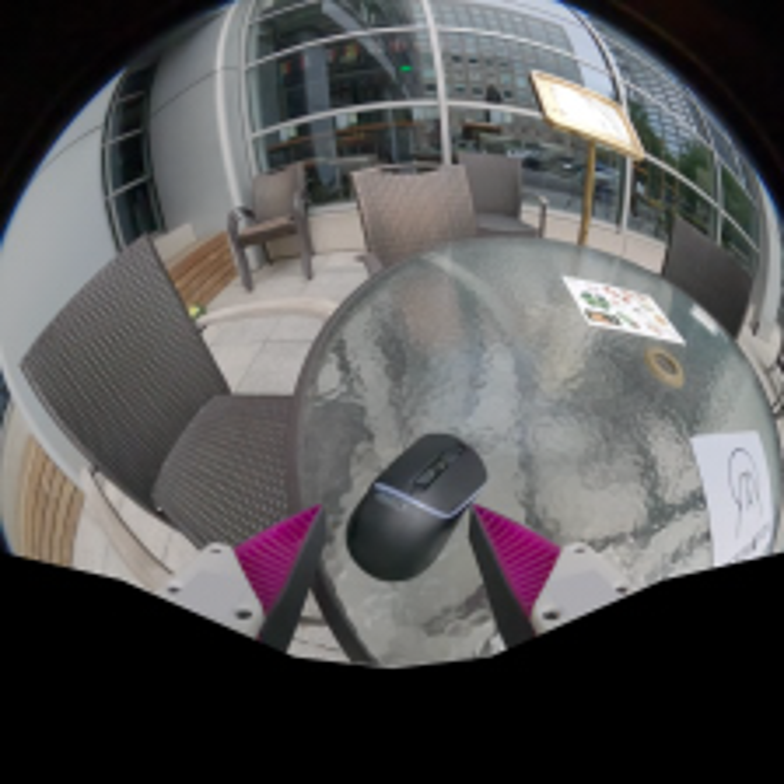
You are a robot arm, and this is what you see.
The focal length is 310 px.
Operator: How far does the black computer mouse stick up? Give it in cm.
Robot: Roughly 4.1 centimetres.
